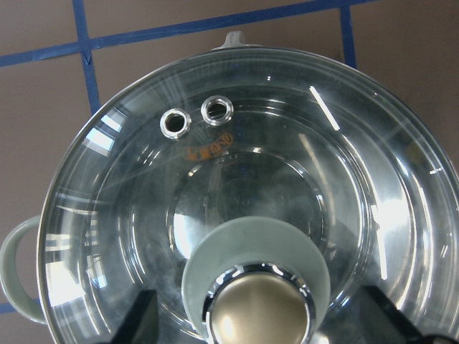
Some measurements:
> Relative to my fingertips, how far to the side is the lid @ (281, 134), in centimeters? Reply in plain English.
Maybe 2.7 centimeters to the right.
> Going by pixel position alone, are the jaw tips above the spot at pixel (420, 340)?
Yes.
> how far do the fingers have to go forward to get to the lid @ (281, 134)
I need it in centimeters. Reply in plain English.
Looks like 10.9 centimeters.
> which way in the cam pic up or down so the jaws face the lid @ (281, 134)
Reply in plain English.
Go up.
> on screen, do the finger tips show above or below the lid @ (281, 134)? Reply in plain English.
The finger tips appear below the lid @ (281, 134) in the photo.
